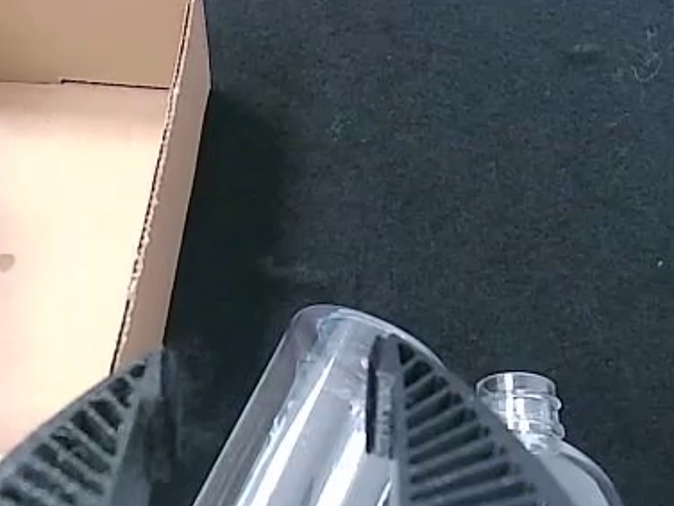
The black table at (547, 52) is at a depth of 281 mm.
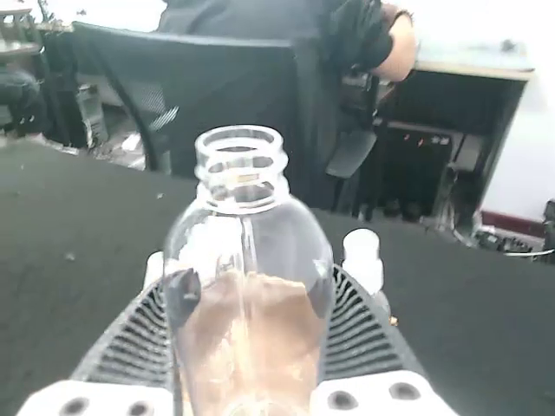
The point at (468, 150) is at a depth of 1538 mm.
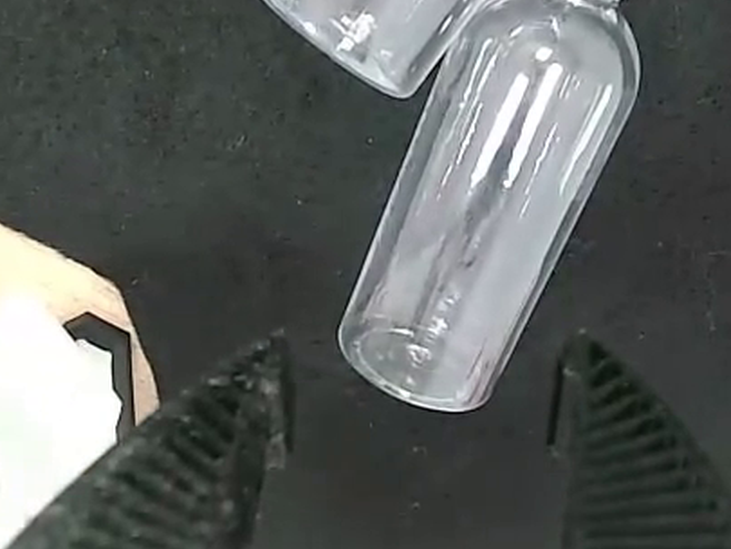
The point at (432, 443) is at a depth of 244 mm.
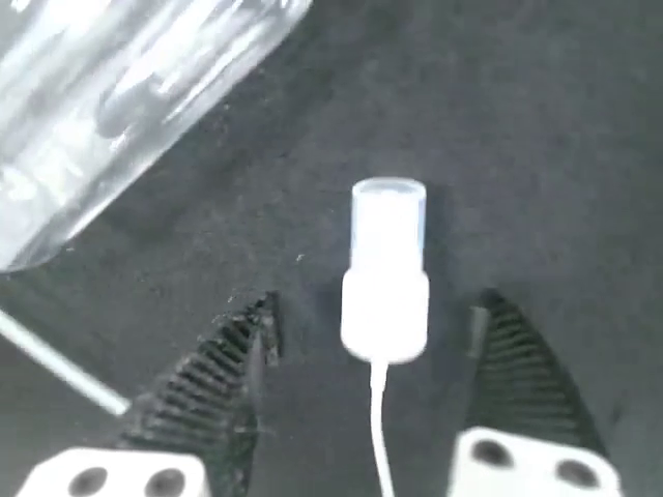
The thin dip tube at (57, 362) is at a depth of 152 mm.
